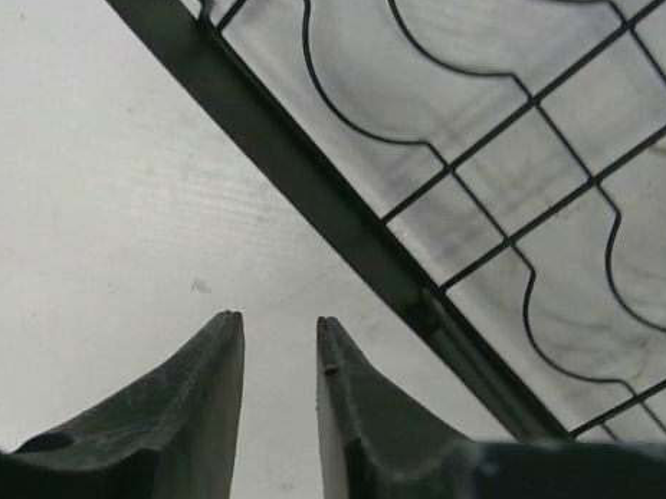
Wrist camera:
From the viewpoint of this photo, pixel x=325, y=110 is 243 mm away.
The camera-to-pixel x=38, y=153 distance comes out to 256 mm.
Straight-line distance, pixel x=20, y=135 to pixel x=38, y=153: 10 mm.
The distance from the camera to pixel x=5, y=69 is 243 mm.
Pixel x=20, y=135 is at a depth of 253 mm.
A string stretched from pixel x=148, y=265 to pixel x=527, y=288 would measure 165 mm.
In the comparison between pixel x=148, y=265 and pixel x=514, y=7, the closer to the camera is pixel x=514, y=7.
